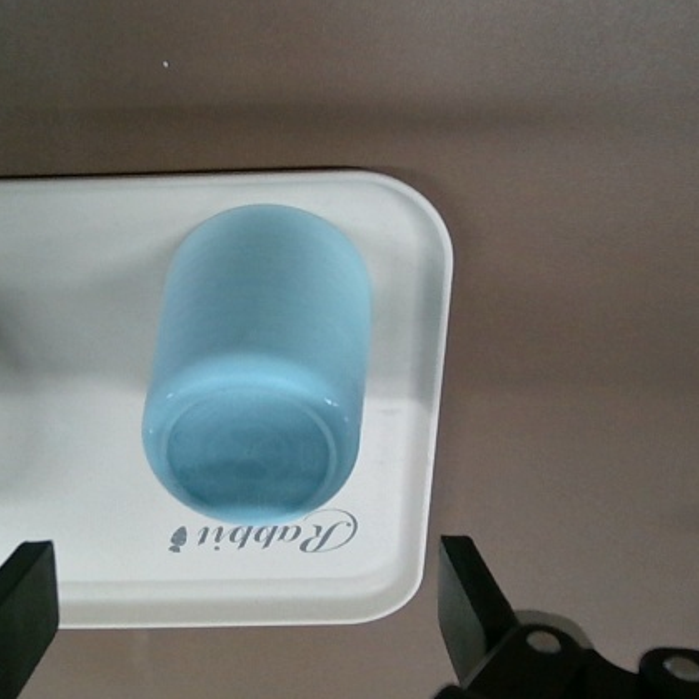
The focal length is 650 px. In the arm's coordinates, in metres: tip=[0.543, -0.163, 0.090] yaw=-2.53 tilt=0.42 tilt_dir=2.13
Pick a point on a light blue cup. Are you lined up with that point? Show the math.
Light blue cup: pixel (255, 400)
Spot straight below the gripper: (254, 516)
Offset right in the image ≈ 0.002 m
Offset up in the image ≈ 0.038 m
Image right, in the arm's axes = (cos(yaw), sin(yaw)) = (cos(-2.53), sin(-2.53)) = (-0.819, -0.574)
Image up, in the arm's axes = (-sin(yaw), cos(yaw)) = (0.574, -0.819)
Move = offset right · image right + offset up · image up = 0.002 · (-0.819, -0.574) + 0.038 · (0.574, -0.819) = (0.020, -0.032) m
Goal = tip + move = (0.543, -0.163) + (0.020, -0.032) = (0.563, -0.195) m
Length of the move = √(0.020² + (-0.032)²) = 0.038 m
Lined up (within 0.02 m)? 0.038 ≥ 0.02, so no
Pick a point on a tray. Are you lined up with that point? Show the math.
Tray: pixel (22, 283)
Spot straight below the gripper: (254, 516)
Offset right in the image ≈ -0.089 m
Offset up in the image ≈ 0.028 m
Image right, in the arm's axes = (cos(yaw), sin(yaw)) = (cos(-2.53), sin(-2.53)) = (-0.819, -0.574)
Image up, in the arm's axes = (-sin(yaw), cos(yaw)) = (0.574, -0.819)
Move = offset right · image right + offset up · image up = -0.089 · (-0.819, -0.574) + 0.028 · (0.574, -0.819) = (0.089, 0.028) m
Goal = tip + move = (0.543, -0.163) + (0.089, 0.028) = (0.632, -0.135) m
Length of the move = √(0.089² + 0.028²) = 0.093 m
Lined up (within 0.02 m)? 0.093 ≥ 0.02, so no
